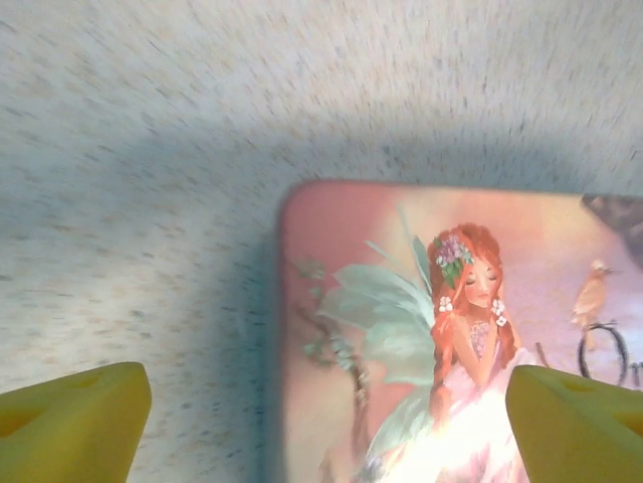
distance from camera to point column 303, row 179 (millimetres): 229
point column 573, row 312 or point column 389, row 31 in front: point column 573, row 312
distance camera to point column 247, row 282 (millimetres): 212
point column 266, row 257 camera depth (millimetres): 216
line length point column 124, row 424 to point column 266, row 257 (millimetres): 137
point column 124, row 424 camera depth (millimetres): 84
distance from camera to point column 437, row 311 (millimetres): 142
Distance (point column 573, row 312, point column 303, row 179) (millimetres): 148
